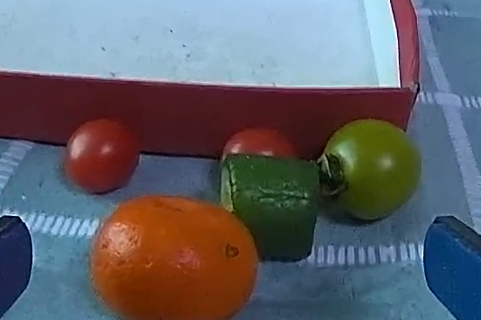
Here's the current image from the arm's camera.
Hit the green tomato at (372, 168) from its right side, as seen in the image: would it move toward the picture's middle? Answer: yes
Which edge should a side-to-side scan start from, right or left, if the green block at (271, 203) is meant to come after the green tomato at (372, 168)? Answer: right
If you packed items into a bag while scanning the picture left to right, would the red tomato at (102, 155) go in after the green block at (271, 203)? Answer: no
Suppose a robot must pull the red tomato at (102, 155), not push it, so it ends up further off-centre in the image. Which side of the red tomato at (102, 155) should the gripper hold, right or left? Answer: left
